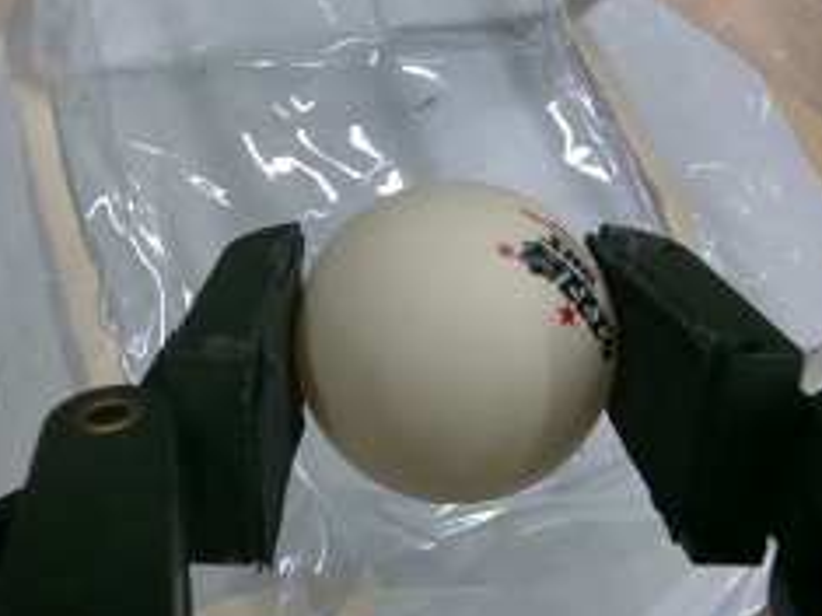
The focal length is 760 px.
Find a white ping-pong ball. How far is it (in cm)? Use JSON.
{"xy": [452, 323], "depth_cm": 8.0}
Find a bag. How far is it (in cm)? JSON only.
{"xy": [571, 40], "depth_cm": 36.2}
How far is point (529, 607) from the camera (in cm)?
25.8
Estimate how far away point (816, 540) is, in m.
0.068
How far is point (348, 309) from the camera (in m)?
0.085
